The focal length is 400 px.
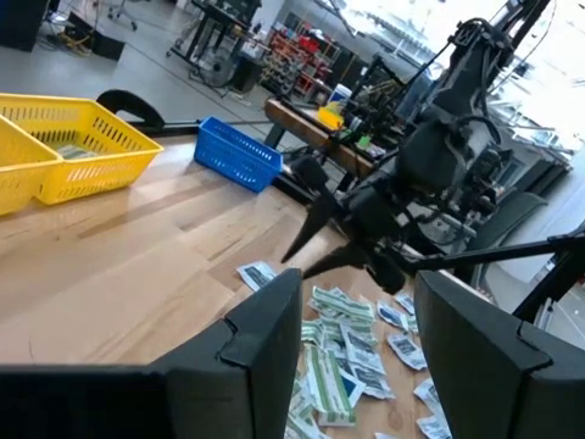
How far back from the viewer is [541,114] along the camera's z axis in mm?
3832

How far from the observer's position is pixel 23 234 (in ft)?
1.093

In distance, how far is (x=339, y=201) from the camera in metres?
0.445

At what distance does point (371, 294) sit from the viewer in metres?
0.577

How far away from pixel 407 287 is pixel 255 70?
158.01 inches

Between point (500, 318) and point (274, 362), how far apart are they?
0.043 m

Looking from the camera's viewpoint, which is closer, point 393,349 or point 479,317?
point 479,317

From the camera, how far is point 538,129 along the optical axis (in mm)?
3834

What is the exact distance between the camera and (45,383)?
36mm

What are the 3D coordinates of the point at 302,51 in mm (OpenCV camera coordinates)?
(114, -1746, 4127)

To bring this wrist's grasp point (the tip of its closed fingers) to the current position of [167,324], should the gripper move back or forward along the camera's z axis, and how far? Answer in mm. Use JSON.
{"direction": "forward", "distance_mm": 221}

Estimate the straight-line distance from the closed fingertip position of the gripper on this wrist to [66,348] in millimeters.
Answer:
239

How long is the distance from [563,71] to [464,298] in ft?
15.687

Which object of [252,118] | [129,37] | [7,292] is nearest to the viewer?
[7,292]

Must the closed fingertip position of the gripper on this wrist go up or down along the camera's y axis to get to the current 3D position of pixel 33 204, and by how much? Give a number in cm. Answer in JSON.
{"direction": "up", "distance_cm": 3.4}

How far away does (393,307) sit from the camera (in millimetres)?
577

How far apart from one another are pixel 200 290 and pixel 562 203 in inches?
155.68

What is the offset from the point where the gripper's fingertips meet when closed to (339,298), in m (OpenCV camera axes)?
(0.043, 0.082, 0.403)

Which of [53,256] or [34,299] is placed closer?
[34,299]

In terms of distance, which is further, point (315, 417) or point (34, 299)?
point (315, 417)

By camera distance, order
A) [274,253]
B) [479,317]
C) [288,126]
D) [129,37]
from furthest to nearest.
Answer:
[129,37]
[288,126]
[274,253]
[479,317]

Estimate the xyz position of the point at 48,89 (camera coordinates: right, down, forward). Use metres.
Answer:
(-1.525, -0.813, 2.586)

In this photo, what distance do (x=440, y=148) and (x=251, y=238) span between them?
271 millimetres

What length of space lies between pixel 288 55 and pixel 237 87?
65.7cm

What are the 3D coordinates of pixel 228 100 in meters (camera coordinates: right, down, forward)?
(-0.713, -1.341, 4.539)

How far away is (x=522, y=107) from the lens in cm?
389.5

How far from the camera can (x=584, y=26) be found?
3.531 meters
